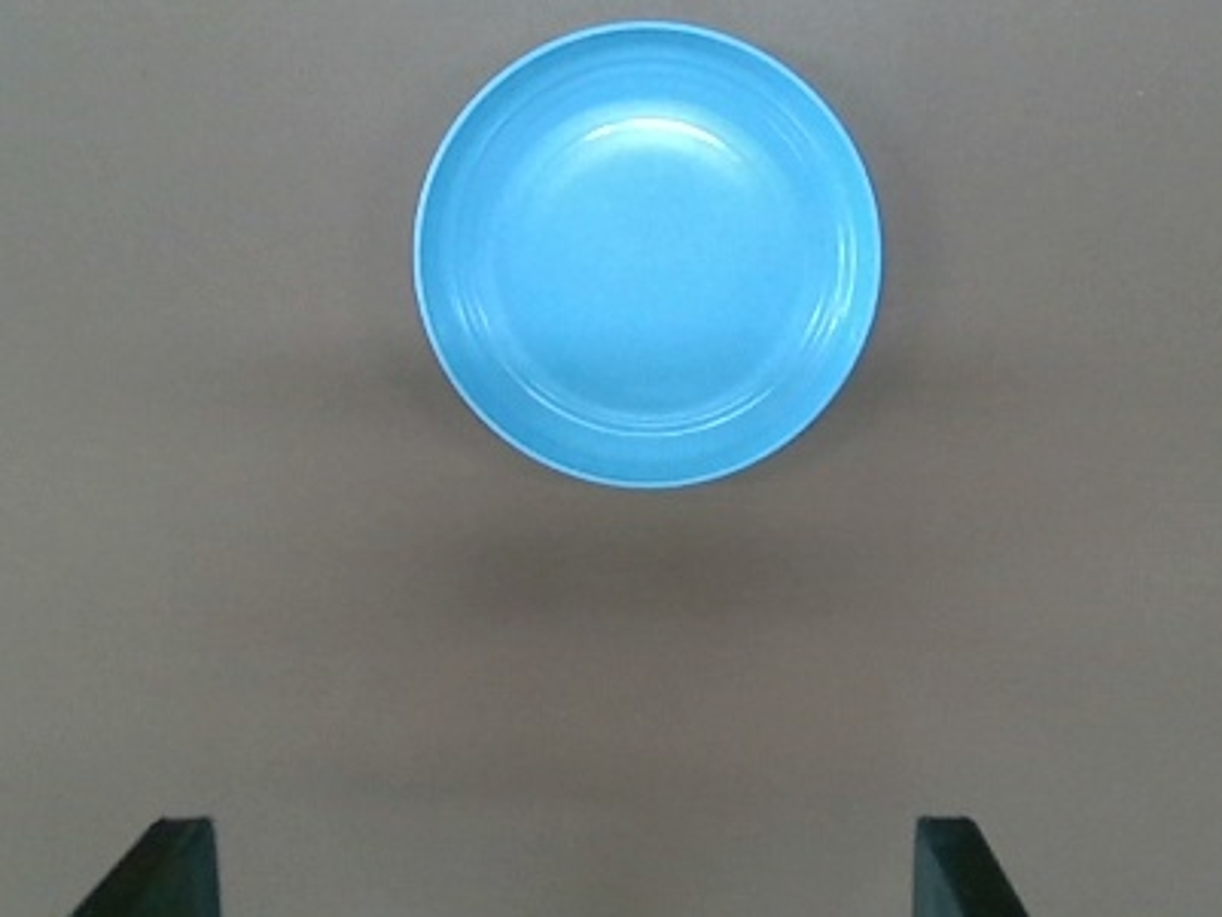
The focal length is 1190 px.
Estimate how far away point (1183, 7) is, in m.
0.50
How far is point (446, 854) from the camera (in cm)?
59.5
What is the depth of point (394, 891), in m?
0.60
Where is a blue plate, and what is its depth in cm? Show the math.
Location: (650, 208)
Edges: (415, 254), (879, 254)
Size in pixels = 879 - 415 = 464 px
True size ≈ 19.6 cm
Distance = focal length * true size / size in pixels = 1190 * 19.6 / 464 = 50.3 cm
